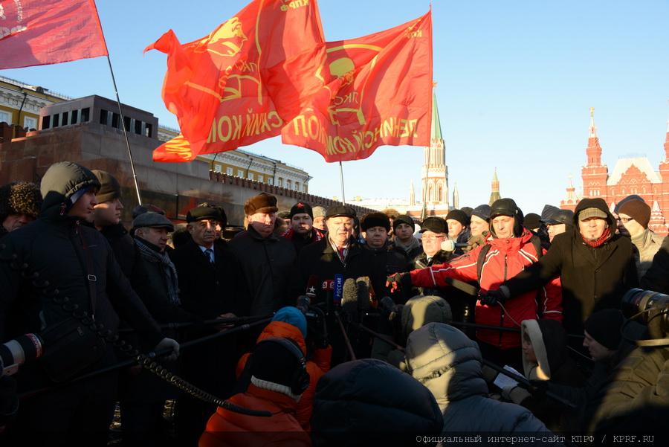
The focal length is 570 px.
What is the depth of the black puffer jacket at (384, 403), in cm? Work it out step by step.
Edges: (311, 416), (442, 416)
Physical size ~ 34.3 cm
Size in the image = 442 - 311 = 131 px
Depth = focal length * physical size / size in the image = 570 * 34.3 / 131 = 149.2 cm
